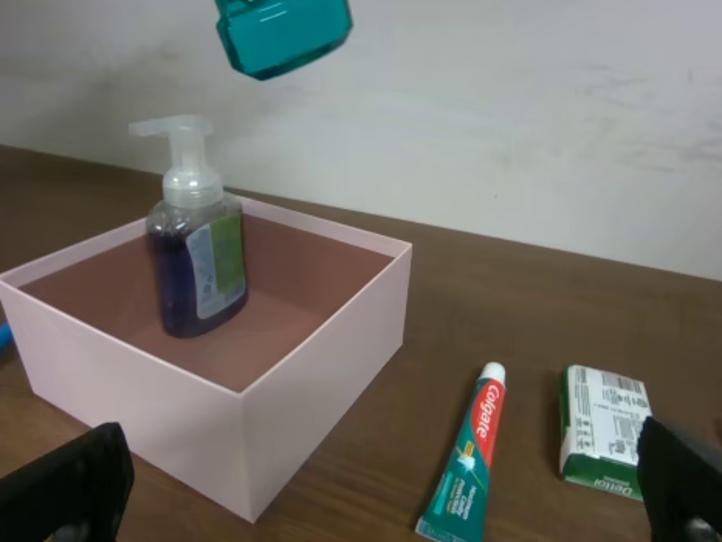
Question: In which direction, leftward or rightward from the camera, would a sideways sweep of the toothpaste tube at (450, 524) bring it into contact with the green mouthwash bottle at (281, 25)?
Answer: leftward

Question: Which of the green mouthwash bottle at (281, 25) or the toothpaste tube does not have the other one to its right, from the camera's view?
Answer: the toothpaste tube

